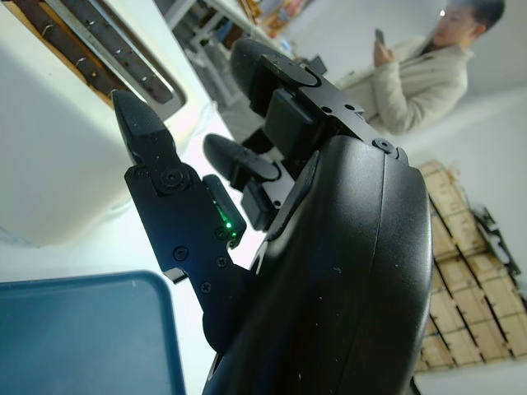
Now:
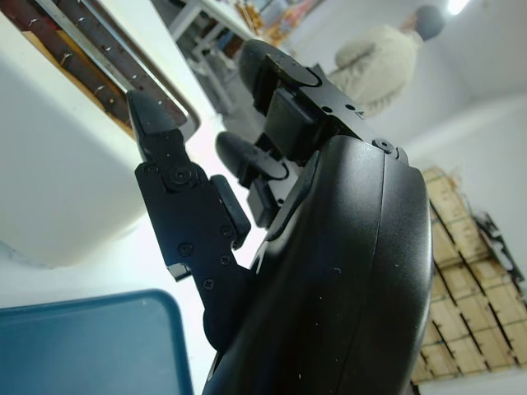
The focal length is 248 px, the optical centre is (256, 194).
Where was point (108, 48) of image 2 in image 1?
[91, 22]
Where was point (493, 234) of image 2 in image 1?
[491, 228]
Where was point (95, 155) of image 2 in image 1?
[74, 125]
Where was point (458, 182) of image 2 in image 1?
[456, 175]
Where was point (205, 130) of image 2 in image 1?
[191, 107]
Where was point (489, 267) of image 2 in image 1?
[486, 260]
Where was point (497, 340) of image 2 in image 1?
[493, 332]
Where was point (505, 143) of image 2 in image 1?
[504, 137]
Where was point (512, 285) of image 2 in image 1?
[508, 278]
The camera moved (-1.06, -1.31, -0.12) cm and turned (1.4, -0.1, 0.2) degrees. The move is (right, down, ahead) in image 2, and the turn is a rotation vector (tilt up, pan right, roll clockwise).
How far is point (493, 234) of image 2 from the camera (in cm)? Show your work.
Same point in image 1: (491, 228)
Lens distortion: small
With the camera's turn undone = (491, 228) rotated by (-1.4, 0.1, -0.2) degrees = (493, 233)
Parallax in y = 233 − 234 = -1 px, too small to triangulate
Depth ≈ 288.8 cm
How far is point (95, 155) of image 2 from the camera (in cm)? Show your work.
Same point in image 1: (74, 125)
Lens distortion: small
With the camera's turn undone = (74, 125) rotated by (-1.4, 0.1, -0.2) degrees = (76, 132)
Parallax in y = 132 − 155 = -23 px
Pixels from centre = 132 − 194 = -62 px
Depth = (focal length × move down − pixels from centre × move ahead) ÷ parallax = (248 × (-1.31) − (-62) × (-0.12)) ÷ (-23) = (-324.88 − 7.44) ÷ (-23) = -332.32 ÷ (-23) = 14.4 cm
